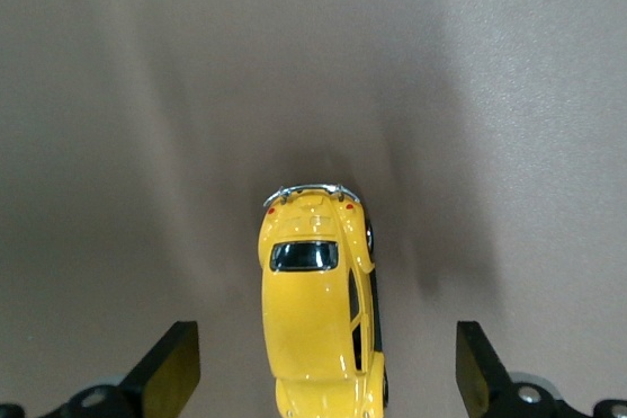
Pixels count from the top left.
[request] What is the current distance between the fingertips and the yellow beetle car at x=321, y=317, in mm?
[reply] 7 millimetres away.
